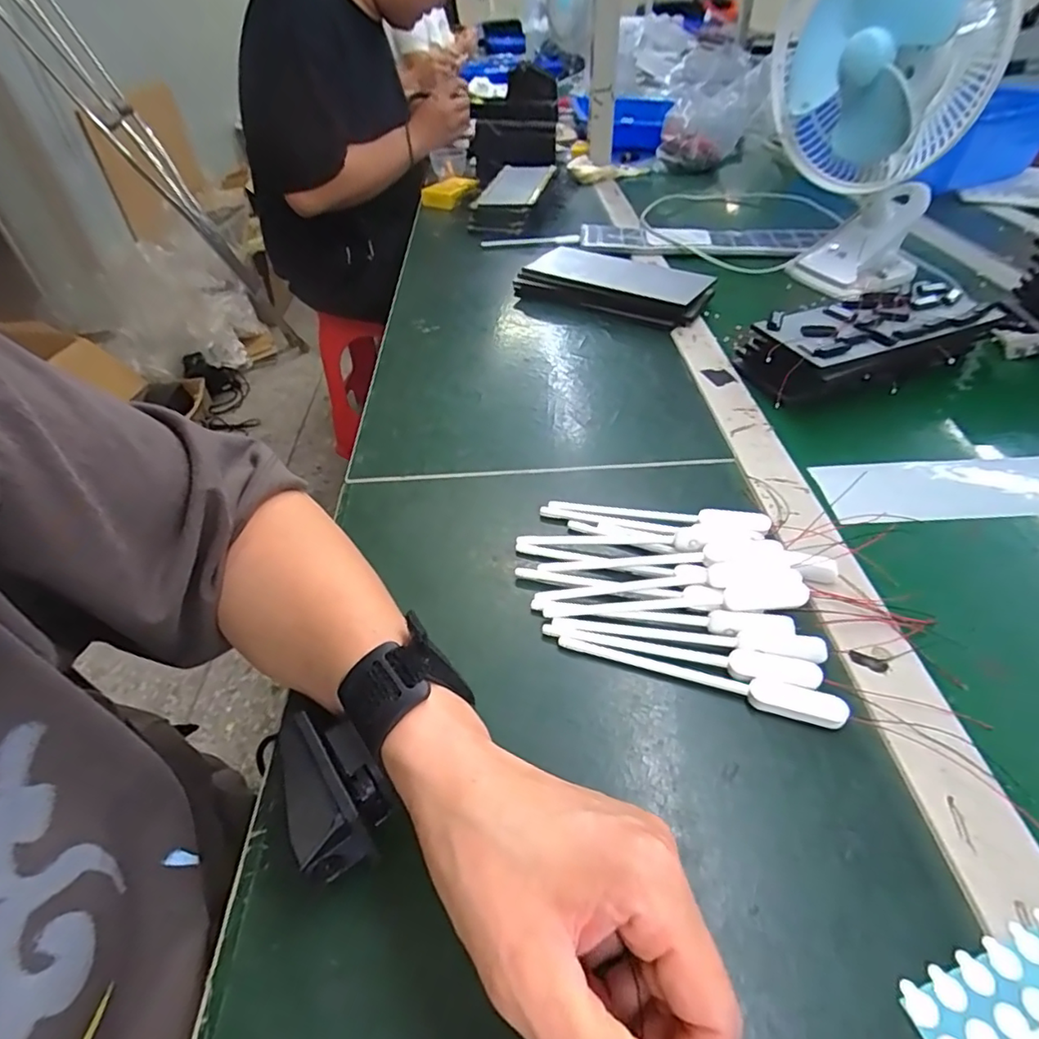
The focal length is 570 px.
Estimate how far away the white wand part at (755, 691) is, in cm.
29.9
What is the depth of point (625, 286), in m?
0.63
